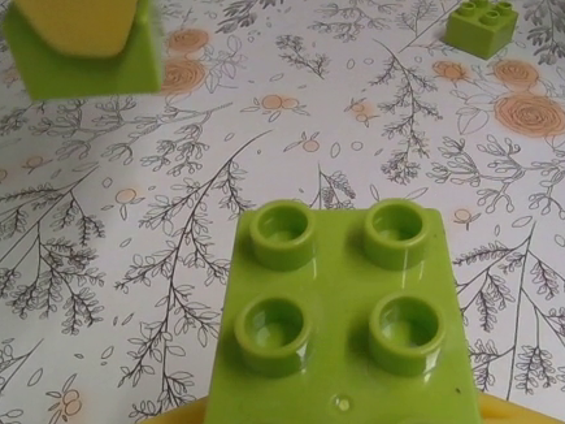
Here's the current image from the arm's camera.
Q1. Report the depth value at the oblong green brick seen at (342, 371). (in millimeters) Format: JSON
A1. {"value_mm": 58}

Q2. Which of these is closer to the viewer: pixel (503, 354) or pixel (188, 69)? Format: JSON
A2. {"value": "pixel (503, 354)"}

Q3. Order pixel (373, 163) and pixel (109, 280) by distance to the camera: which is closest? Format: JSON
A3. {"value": "pixel (109, 280)"}

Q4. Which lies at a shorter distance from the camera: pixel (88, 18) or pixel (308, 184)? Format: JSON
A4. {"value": "pixel (88, 18)"}

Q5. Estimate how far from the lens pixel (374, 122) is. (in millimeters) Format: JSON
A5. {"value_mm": 263}

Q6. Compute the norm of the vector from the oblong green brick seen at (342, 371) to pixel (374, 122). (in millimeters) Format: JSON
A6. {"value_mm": 219}

